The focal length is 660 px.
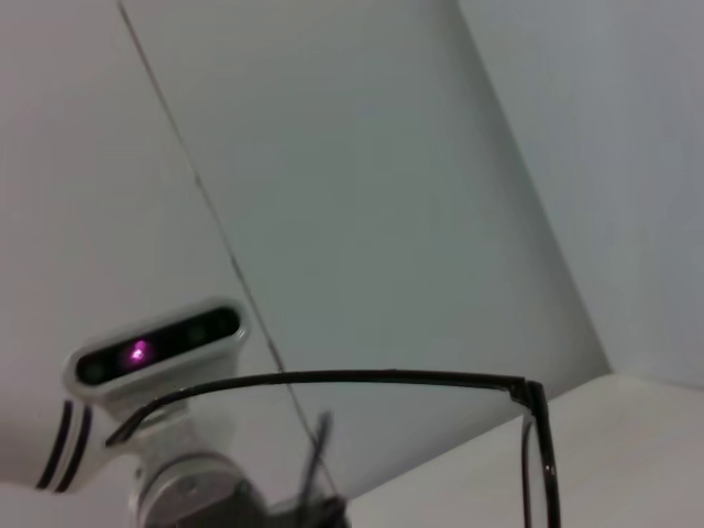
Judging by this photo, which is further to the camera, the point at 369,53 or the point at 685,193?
the point at 369,53

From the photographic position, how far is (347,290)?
0.77m

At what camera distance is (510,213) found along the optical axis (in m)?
0.83

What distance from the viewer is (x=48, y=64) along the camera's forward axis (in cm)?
66.9

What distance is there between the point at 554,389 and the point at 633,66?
1.388 ft

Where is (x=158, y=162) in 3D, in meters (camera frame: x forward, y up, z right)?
(0.705, 0.109, -0.211)

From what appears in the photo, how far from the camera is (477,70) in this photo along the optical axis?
807 mm

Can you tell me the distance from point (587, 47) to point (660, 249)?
0.21m

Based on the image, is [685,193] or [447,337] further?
[447,337]

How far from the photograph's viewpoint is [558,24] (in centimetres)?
67.0

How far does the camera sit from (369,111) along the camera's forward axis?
30.20 inches

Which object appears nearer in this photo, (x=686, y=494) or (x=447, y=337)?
(x=686, y=494)

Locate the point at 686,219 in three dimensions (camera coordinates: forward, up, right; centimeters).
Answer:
(62.0, 4.3, 30.2)

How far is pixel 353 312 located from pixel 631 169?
33.3 centimetres

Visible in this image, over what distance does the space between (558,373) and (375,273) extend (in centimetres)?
27.8

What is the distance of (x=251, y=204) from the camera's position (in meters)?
0.74

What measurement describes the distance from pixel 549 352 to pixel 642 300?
14.8 centimetres

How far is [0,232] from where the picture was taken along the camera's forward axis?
672mm

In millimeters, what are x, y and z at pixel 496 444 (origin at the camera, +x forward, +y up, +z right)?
(797, -214, 163)

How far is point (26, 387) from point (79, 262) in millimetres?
141

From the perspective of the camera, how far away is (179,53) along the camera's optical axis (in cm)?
70.2
